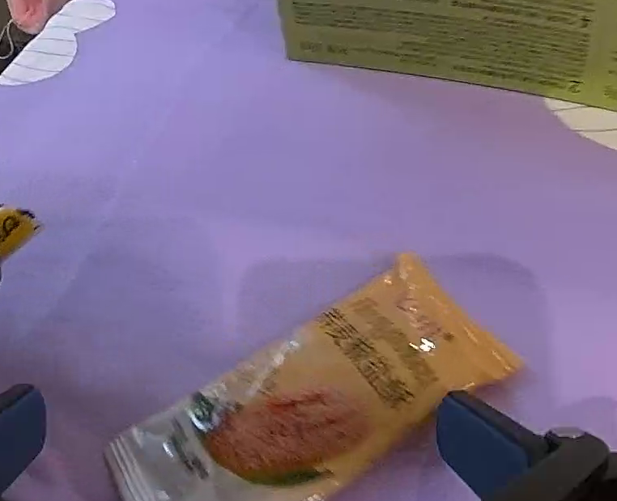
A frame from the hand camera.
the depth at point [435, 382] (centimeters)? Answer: 16.0cm
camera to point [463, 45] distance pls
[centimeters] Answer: 23.3cm
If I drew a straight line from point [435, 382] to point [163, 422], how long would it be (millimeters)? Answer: 76mm
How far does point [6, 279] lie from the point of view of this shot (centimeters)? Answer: 21.4cm
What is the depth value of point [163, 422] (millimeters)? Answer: 160mm
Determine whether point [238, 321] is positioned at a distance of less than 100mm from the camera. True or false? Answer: False
